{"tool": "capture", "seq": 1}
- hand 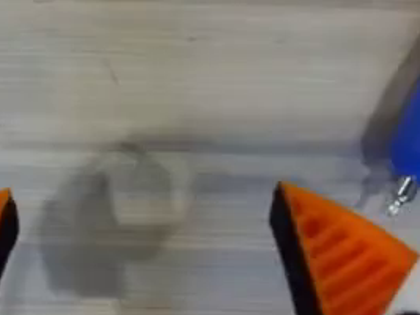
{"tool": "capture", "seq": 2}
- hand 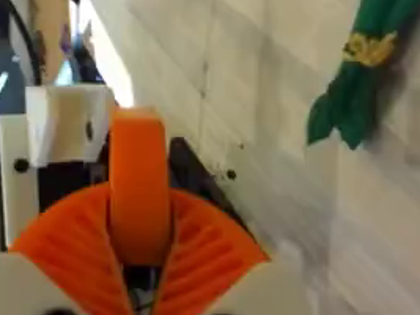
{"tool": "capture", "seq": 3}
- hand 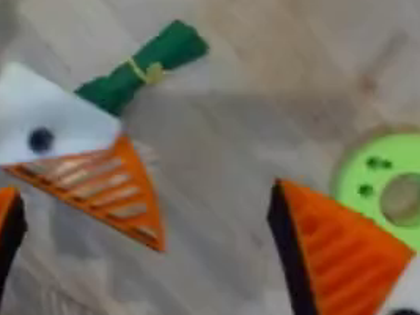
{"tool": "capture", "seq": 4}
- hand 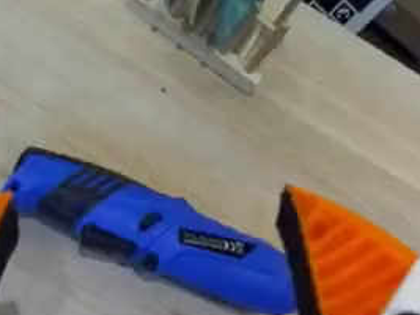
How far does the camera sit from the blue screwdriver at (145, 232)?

about 34.5 cm

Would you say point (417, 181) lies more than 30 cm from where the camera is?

yep

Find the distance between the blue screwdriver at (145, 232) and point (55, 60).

about 15.7 cm

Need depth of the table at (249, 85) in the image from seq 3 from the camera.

about 40.5 cm

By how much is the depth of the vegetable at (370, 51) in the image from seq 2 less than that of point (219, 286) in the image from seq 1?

5.3 cm

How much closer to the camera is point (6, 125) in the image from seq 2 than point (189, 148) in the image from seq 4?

14.1 cm

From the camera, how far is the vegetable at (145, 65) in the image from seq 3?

about 37.8 cm

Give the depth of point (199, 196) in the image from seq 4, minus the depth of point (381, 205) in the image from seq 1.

5.6 cm

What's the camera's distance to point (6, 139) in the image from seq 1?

about 33.3 cm

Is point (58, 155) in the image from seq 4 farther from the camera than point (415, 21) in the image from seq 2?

yep

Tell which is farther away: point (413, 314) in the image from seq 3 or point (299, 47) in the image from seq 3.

point (299, 47) in the image from seq 3

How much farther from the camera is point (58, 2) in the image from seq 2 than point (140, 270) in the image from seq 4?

117.8 cm

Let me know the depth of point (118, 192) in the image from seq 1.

about 34.2 cm

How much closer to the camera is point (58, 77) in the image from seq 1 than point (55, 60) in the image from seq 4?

8.1 cm

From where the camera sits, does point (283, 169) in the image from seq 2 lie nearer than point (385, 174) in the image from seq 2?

nope

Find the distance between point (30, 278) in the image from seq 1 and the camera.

about 33.5 cm

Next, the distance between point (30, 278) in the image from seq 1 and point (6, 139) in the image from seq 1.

about 8.5 cm

